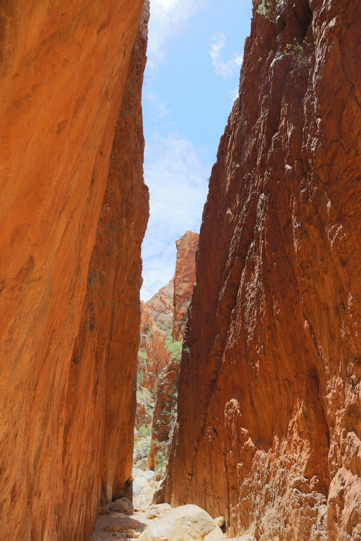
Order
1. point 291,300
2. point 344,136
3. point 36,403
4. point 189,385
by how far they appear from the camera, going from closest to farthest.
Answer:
point 36,403 < point 344,136 < point 291,300 < point 189,385

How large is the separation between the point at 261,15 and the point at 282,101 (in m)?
4.59

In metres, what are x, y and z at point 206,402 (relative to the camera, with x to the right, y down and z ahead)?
(0.77, 3.87, 10.88)

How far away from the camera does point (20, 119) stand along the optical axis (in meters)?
2.32

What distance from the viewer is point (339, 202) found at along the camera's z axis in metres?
5.21

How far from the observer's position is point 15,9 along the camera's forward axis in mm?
2014

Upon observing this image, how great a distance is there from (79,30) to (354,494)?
5.37m

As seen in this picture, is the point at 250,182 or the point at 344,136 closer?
the point at 344,136

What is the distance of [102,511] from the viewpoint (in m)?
11.7

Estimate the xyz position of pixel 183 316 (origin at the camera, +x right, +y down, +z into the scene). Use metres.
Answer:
(0.30, 4.22, 34.19)

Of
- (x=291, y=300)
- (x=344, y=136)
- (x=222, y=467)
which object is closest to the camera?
(x=344, y=136)

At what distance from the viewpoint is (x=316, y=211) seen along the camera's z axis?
5.78 m

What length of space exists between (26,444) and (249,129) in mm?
9576

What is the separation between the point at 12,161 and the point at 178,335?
102 feet

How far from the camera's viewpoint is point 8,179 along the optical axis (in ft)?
7.67

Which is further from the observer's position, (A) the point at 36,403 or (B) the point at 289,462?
(B) the point at 289,462

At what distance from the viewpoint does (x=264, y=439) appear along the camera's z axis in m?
7.04

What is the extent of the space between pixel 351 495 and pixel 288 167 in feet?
16.7

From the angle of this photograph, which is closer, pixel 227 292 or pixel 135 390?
pixel 227 292

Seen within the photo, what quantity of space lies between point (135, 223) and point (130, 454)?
1100cm

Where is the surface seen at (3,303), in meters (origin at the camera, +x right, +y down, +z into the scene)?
(-1.23, 0.23, 2.59)

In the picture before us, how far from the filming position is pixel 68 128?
3.23 m

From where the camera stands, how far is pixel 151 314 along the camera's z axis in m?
61.5
